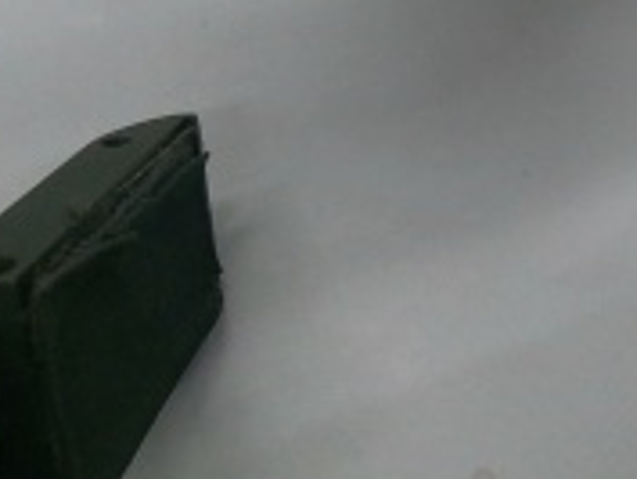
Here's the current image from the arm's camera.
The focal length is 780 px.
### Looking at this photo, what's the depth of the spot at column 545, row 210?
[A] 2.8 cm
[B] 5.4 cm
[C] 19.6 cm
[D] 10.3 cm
D

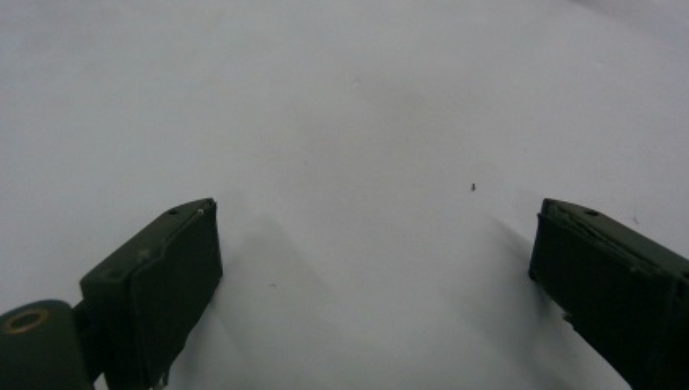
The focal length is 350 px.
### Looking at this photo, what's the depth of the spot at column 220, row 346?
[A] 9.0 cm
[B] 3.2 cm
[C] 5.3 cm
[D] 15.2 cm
A

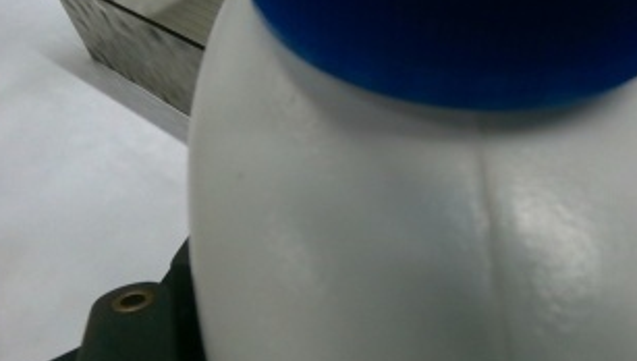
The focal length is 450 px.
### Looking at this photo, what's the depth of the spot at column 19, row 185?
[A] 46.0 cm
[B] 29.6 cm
B

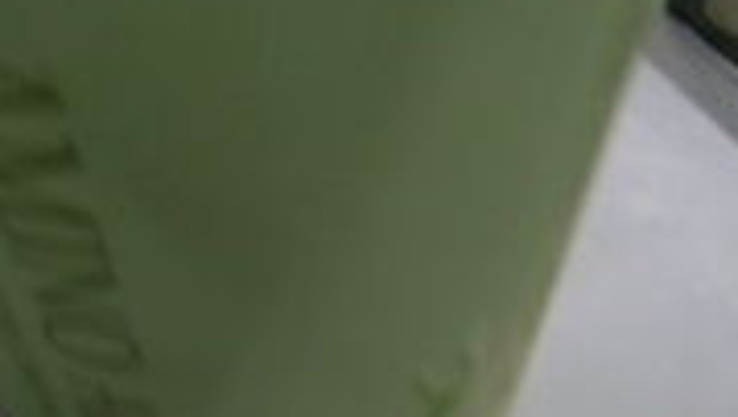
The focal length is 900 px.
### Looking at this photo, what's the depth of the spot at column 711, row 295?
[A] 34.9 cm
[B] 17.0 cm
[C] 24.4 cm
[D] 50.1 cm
C

